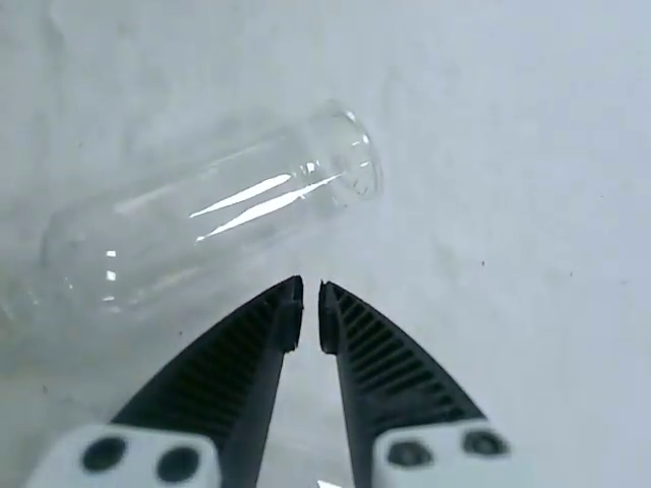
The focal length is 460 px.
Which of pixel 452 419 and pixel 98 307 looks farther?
pixel 98 307

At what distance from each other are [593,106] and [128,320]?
245mm

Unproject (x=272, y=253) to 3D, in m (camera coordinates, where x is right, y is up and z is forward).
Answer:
(-0.024, -0.004, 0.173)

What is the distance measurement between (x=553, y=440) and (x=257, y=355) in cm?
14.1

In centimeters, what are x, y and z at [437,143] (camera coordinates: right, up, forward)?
(4.6, 4.6, 20.9)

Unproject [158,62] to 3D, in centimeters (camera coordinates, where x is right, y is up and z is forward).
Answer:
(-7.0, 7.2, 18.3)

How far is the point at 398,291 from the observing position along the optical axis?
0.183 meters

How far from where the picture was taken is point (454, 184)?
8.07 inches

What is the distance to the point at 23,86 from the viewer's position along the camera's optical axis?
0.166m

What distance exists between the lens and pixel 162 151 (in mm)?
172

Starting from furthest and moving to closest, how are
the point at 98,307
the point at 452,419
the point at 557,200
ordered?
the point at 557,200 > the point at 98,307 > the point at 452,419

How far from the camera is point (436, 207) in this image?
0.199 m

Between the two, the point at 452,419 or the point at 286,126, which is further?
the point at 286,126

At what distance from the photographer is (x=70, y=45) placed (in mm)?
175

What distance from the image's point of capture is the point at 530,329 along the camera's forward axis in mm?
194

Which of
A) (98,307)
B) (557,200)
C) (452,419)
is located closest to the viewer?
(452,419)

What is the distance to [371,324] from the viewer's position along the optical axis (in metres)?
0.117

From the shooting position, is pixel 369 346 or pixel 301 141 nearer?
pixel 369 346

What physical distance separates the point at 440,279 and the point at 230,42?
0.133 metres

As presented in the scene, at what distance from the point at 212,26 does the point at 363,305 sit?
0.141 metres

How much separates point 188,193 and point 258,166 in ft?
0.095

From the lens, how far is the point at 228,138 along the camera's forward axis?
0.181m

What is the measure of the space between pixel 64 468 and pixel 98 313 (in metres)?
0.090
